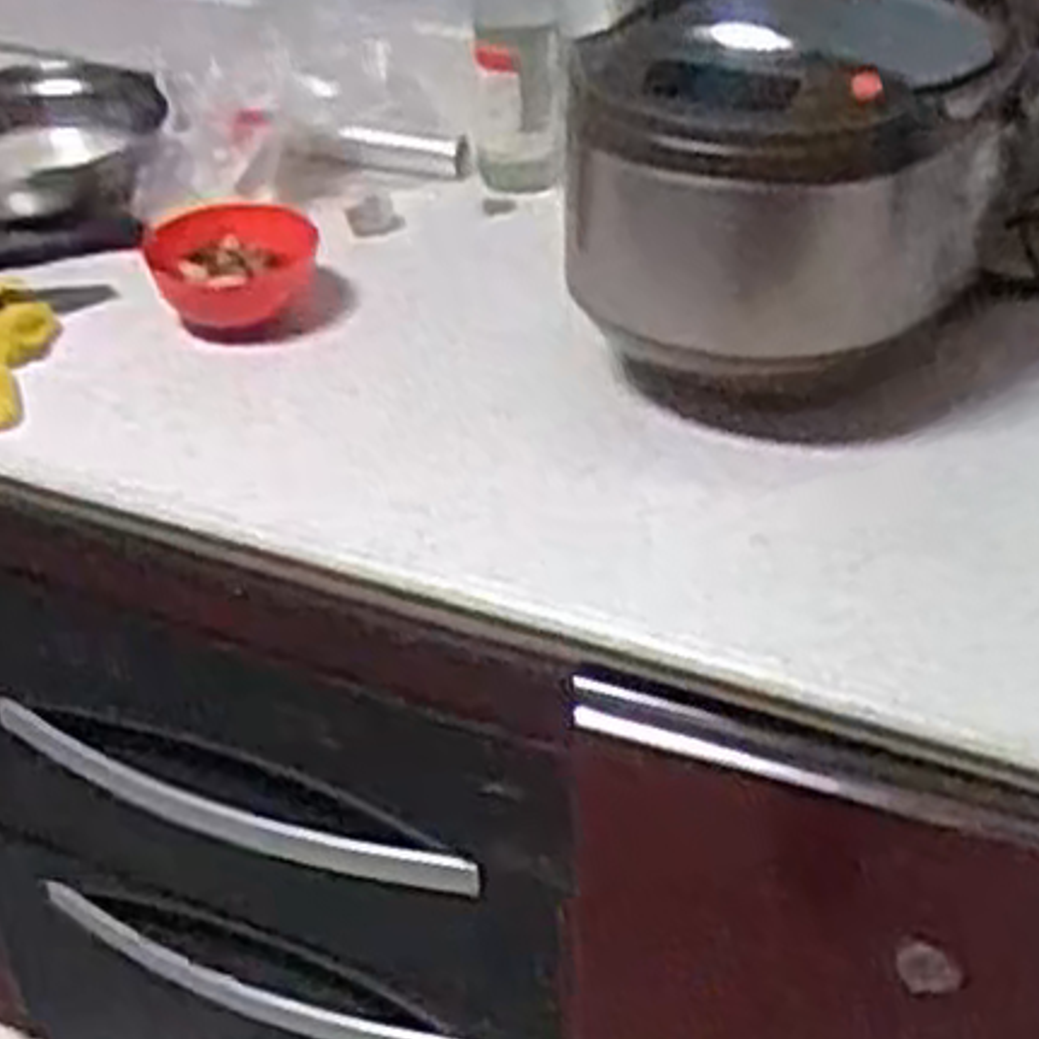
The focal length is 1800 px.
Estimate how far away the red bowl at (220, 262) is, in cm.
128.0
